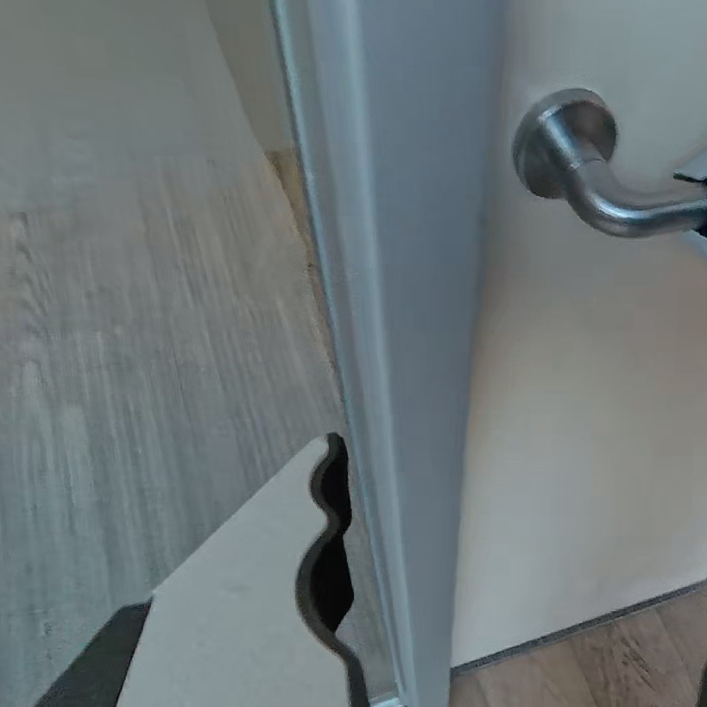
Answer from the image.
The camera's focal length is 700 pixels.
The spot at pixel 258,653 is how far from the camera (cm)? Tell me briefly. 8.3cm from the camera.
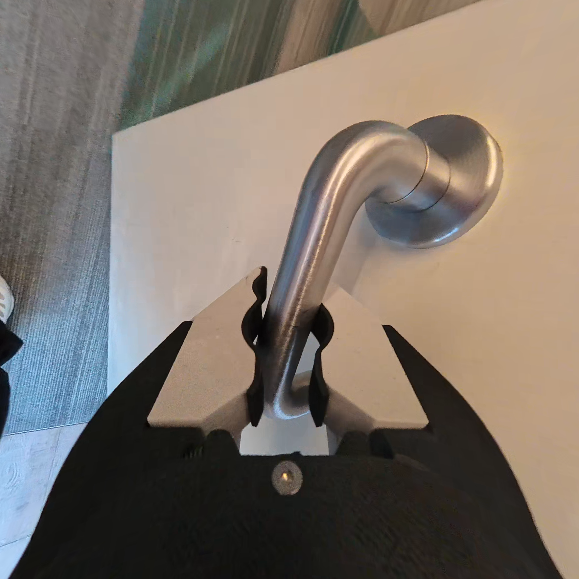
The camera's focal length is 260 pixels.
The spot at pixel 5,474 is how far from the camera (cm)? Tell me briefly. 82.2cm from the camera.
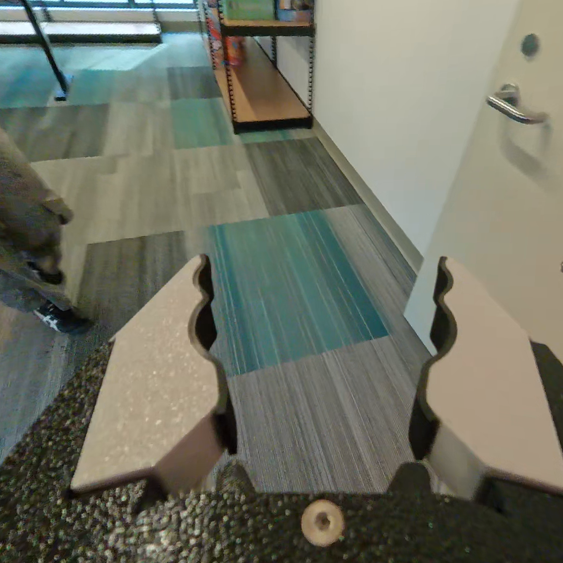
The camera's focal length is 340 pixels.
The spot at pixel 520,300 is how far from the camera (cm)? Tell me briefly. 80.6cm from the camera.
